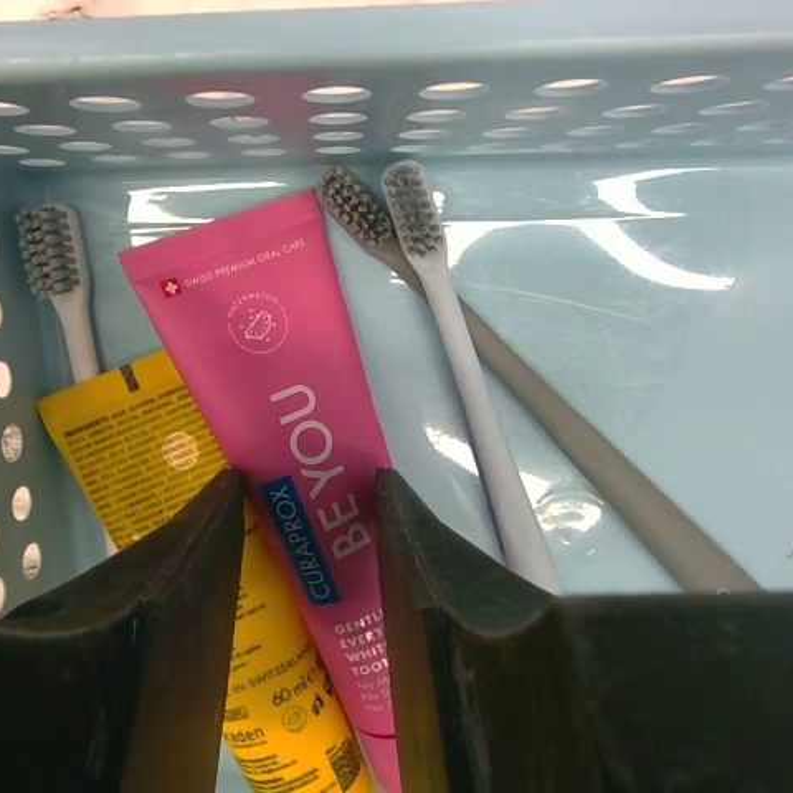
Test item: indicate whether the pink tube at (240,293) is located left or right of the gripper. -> Confirmed: left.
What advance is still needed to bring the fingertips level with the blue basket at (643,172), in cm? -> 5.1 centimeters ahead.
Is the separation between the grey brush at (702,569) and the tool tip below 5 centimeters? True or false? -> False
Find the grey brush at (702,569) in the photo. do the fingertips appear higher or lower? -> The fingertips are higher in the photo.
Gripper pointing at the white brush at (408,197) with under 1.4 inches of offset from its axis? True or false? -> False
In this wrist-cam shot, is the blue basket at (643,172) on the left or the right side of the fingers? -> From what I can see, right.
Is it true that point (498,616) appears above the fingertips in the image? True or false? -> False.
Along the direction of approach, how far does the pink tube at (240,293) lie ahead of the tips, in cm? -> Roughly 2.6 centimeters ahead of the tips.
